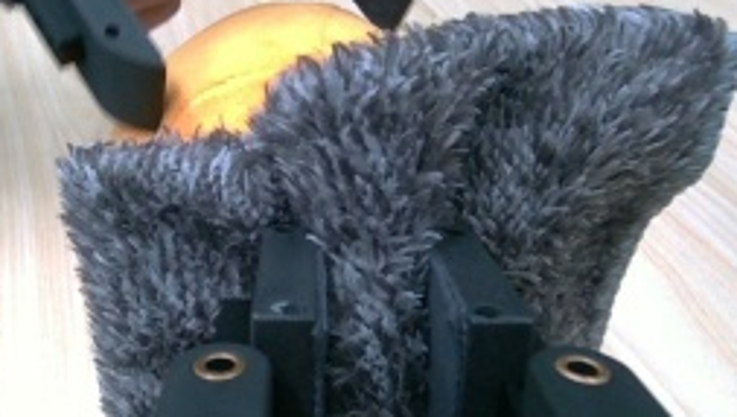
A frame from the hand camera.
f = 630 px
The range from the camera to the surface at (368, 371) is 8.5 centimetres.
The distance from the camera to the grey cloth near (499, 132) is 9.3 centimetres.
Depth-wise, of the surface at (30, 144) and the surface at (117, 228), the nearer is the surface at (117, 228).
